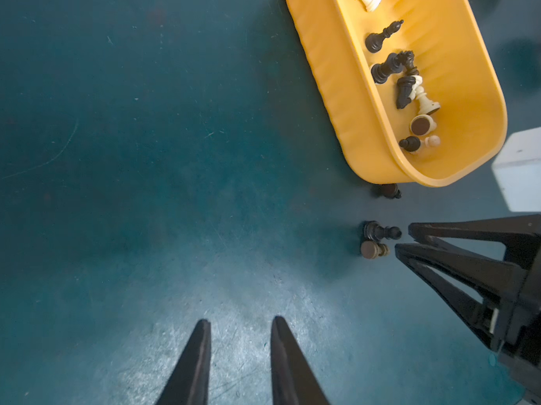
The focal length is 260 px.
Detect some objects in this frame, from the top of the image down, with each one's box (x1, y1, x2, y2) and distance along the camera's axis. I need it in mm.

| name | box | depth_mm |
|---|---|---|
| black chess piece | [365, 20, 404, 53] | 279 |
| black chess piece | [399, 50, 420, 76] | 274 |
| black chess piece | [371, 53, 403, 84] | 239 |
| white chess piece | [409, 75, 441, 115] | 287 |
| black chess piece | [396, 76, 416, 109] | 286 |
| black chess piece | [398, 136, 421, 152] | 279 |
| black chess piece | [380, 184, 402, 199] | 263 |
| black chess piece | [362, 221, 402, 243] | 249 |
| black chess piece | [360, 240, 389, 259] | 243 |

